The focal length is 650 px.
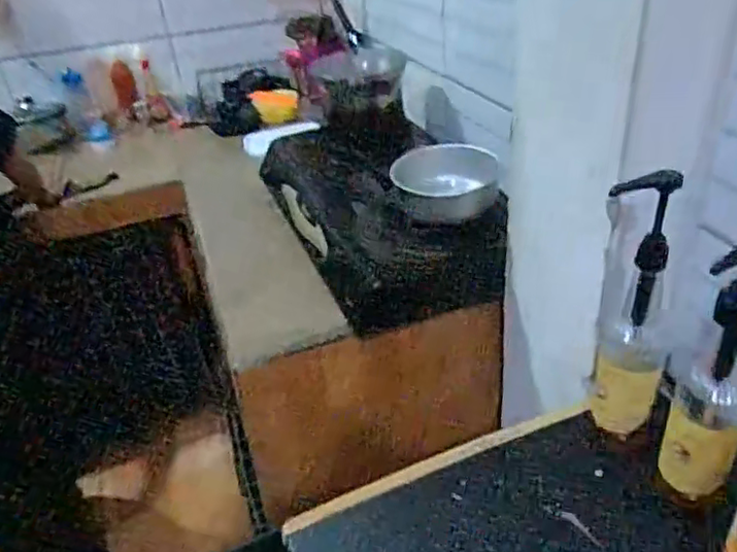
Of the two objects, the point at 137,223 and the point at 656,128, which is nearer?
the point at 656,128

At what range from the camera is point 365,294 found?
1163 mm

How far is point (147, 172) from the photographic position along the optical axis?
2.097 meters

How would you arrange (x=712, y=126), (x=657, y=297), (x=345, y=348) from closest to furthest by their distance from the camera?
1. (x=712, y=126)
2. (x=657, y=297)
3. (x=345, y=348)

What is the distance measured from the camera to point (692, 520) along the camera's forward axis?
678 millimetres

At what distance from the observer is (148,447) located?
1.879m

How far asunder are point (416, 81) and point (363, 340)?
612 mm

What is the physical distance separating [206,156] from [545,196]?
140.6 centimetres

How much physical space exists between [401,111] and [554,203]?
56.9 cm

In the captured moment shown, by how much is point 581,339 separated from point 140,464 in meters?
1.373

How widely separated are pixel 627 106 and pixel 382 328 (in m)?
0.552

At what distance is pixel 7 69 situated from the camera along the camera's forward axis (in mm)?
1968

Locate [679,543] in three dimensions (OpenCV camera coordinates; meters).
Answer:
(0.331, 0.285, 0.674)

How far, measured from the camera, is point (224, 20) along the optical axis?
2.038 meters

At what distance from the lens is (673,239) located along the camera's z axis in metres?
0.834

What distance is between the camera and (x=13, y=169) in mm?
1529

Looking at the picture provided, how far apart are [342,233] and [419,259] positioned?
0.501 ft

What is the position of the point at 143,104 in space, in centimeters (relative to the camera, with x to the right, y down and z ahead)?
(-71.3, -54.6, 208.6)

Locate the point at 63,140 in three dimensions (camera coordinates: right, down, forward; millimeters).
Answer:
(-944, -420, 2043)

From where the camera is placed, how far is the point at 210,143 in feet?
6.942

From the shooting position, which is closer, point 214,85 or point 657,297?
point 657,297

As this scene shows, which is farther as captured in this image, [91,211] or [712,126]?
[91,211]

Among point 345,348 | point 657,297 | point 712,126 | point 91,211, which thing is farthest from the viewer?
point 91,211
